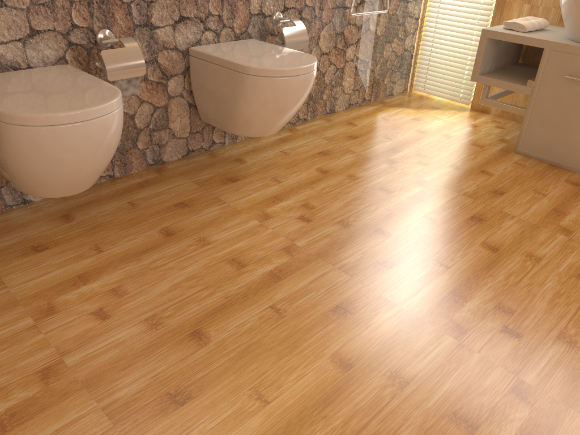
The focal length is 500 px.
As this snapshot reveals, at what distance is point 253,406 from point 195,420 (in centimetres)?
14

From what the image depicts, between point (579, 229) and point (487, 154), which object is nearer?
point (579, 229)

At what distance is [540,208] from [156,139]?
1673 mm

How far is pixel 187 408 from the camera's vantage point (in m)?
1.17

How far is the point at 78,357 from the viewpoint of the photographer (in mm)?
1290

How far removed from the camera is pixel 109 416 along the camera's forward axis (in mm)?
1143

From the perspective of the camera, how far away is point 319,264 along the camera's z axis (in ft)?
5.56

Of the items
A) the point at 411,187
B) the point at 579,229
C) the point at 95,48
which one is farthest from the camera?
the point at 411,187

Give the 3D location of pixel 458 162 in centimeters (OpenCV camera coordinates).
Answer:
(84, -27, 250)

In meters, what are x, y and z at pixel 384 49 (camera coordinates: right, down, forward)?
(0.59, -1.04, 3.12)

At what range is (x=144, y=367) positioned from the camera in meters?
1.27

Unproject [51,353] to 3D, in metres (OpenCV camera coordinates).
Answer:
(-0.62, 0.35, 1.30)

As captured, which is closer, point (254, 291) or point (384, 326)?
point (384, 326)

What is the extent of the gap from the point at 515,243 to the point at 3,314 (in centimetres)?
172

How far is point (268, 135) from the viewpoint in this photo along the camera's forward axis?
220 centimetres

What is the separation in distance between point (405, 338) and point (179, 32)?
1.51m

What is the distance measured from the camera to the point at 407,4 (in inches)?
122

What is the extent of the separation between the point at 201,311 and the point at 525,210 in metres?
1.42

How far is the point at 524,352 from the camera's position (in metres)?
1.38

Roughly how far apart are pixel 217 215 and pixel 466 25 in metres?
2.17

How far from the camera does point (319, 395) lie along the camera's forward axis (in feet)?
4.01

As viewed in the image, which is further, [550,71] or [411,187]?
[550,71]

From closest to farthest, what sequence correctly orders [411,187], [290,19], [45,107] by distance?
[45,107]
[411,187]
[290,19]
